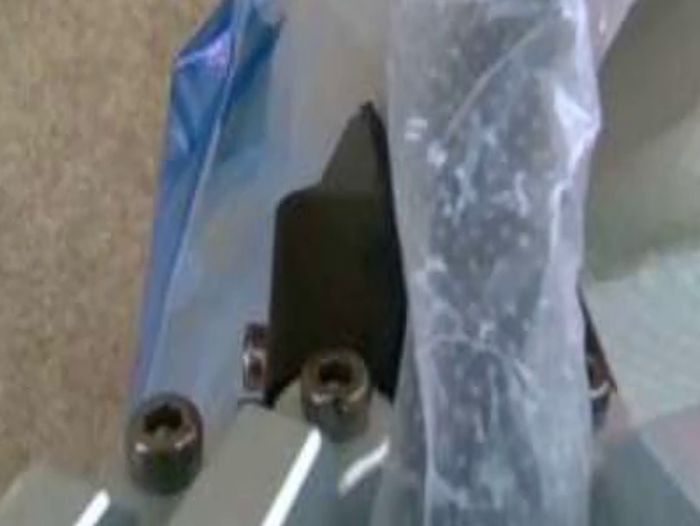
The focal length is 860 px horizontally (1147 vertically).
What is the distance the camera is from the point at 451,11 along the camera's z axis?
10.4 cm

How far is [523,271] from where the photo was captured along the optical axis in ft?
0.327

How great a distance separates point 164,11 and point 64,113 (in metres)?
0.084

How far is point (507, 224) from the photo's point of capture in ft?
0.331

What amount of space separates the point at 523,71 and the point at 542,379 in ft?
0.089

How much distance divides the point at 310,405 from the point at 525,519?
27 millimetres

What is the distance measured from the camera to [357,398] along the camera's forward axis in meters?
0.104

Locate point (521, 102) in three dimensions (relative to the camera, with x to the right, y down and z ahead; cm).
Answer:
(2.0, -1.4, 10.2)

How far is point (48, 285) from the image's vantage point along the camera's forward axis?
1.534 ft

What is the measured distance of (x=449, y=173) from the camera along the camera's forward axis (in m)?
0.102

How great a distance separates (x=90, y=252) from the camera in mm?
479

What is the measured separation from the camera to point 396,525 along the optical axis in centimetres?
9.9

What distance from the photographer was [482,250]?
101mm

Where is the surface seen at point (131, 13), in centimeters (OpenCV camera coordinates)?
(-14.1, -12.0, 53.6)

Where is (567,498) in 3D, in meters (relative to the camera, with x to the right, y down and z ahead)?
(0.023, 0.019, 0.095)
